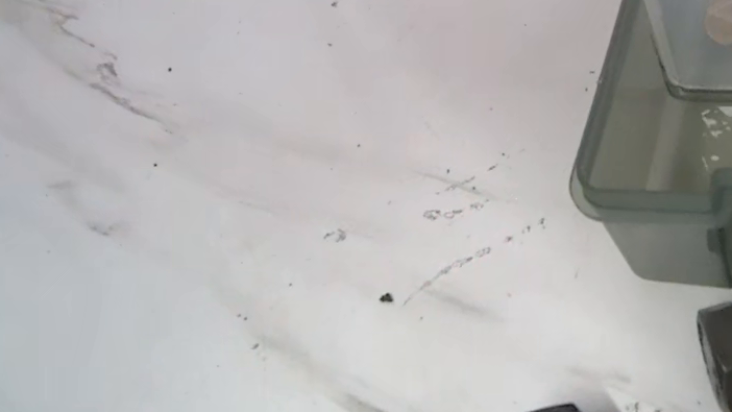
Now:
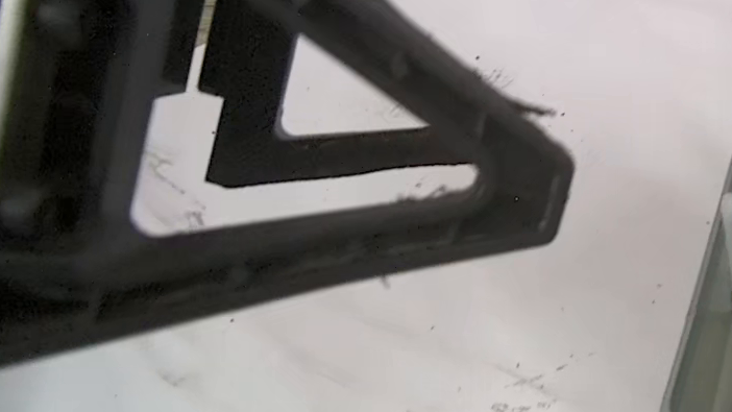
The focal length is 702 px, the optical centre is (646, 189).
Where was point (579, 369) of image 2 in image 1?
[511, 166]
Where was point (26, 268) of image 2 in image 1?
moved
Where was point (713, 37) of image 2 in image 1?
out of view
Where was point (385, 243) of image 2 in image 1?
moved
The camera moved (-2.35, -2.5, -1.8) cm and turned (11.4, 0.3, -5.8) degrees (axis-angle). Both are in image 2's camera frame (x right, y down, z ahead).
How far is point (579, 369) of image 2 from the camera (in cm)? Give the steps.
In image 1: (511, 166)
Lens distortion: small, but non-square pixels can throw off triangulation
Estimated depth ≈ 24.7 cm
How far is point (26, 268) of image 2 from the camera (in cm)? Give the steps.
In image 1: it moved, so can't triangulate
Estimated depth ≈ 8.0 cm
